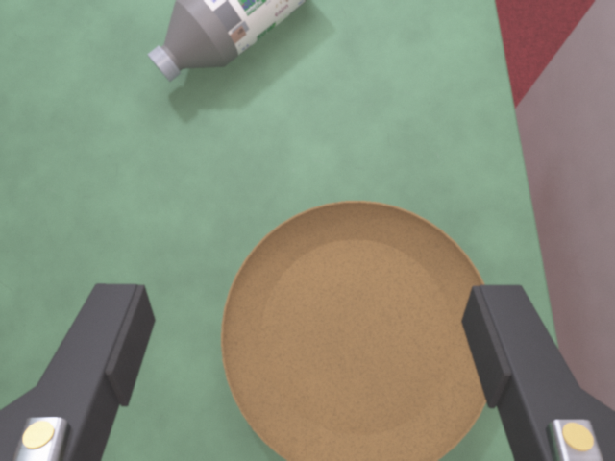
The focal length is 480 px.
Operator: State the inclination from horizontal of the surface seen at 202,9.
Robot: 11 degrees.
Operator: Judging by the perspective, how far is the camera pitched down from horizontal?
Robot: 77 degrees.
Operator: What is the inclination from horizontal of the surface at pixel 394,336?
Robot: 0 degrees.
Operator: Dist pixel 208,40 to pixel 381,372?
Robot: 320 mm.
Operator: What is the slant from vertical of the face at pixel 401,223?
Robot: 49 degrees.
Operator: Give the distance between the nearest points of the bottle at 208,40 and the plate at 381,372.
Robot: 159 mm.
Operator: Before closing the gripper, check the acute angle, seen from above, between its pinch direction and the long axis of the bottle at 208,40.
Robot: 40 degrees.
